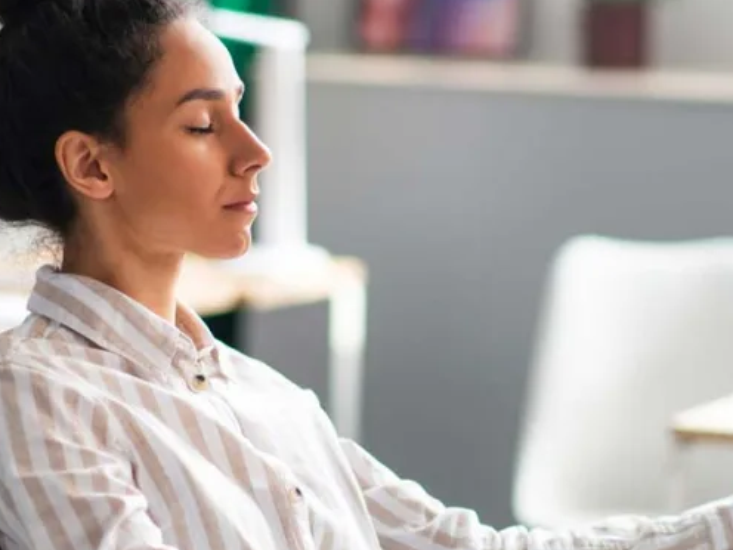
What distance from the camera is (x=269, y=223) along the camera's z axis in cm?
423

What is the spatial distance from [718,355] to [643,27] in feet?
2.99

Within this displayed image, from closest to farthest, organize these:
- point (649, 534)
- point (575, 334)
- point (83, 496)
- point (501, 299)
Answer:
point (83, 496)
point (649, 534)
point (575, 334)
point (501, 299)

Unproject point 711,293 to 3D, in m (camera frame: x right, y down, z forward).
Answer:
(0.54, 0.03, 3.69)

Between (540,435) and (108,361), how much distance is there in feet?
6.50

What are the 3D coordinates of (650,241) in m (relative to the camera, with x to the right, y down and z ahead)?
(0.51, -0.06, 4.25)

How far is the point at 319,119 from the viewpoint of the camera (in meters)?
4.46

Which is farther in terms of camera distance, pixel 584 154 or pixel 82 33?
pixel 584 154

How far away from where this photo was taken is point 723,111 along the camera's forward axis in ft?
13.5

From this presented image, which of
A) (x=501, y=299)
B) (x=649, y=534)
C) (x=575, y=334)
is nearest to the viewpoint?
(x=649, y=534)

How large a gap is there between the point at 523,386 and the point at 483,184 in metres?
0.39

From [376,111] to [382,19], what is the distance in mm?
279

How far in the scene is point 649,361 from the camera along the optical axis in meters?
3.70

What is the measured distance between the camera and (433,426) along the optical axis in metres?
4.51

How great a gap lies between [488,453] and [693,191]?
67 cm

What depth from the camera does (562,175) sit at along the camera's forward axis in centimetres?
429

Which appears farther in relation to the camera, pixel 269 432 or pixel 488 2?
pixel 488 2

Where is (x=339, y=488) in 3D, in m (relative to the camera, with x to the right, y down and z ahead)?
(-0.02, 0.17, 1.86)

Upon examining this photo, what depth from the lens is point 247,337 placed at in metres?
4.58

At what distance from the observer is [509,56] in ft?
14.9

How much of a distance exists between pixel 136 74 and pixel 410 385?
9.08 ft

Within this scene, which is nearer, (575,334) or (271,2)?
(575,334)

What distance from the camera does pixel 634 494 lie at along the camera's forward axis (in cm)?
366
